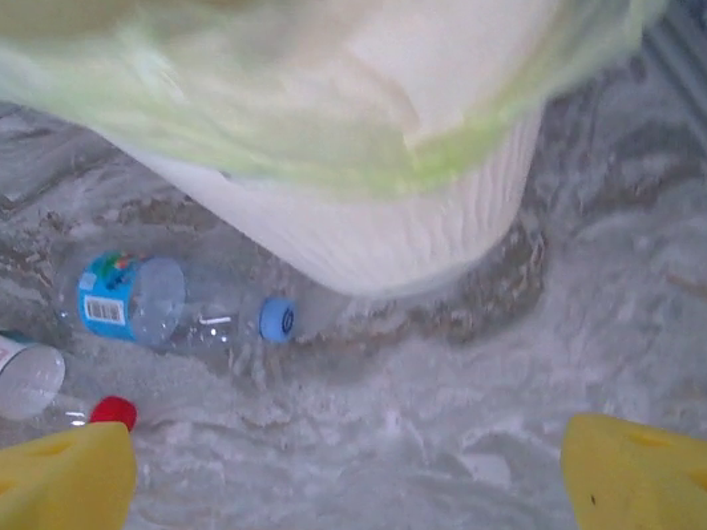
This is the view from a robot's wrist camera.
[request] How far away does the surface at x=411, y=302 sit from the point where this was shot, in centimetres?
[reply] Approximately 39.7 cm.
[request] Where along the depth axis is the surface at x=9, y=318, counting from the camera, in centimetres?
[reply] Depth: 48.9 cm.
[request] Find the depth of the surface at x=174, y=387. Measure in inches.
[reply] It's roughly 16.7 in from the lens.
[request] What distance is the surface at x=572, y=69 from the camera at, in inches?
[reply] Depth: 6.7 in.
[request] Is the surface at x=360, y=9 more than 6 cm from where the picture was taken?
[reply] Yes
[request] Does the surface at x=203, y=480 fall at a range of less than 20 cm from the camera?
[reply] No
